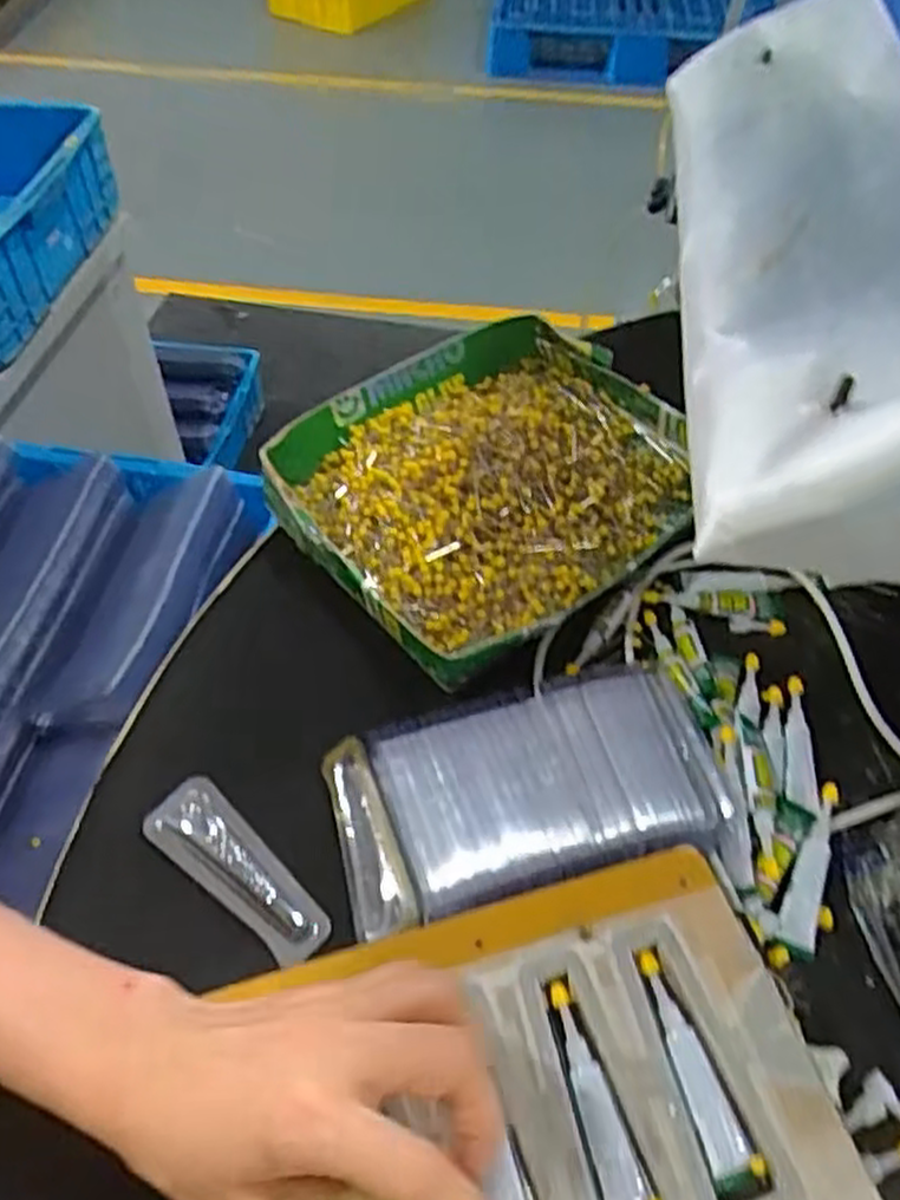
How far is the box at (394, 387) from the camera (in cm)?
55.3
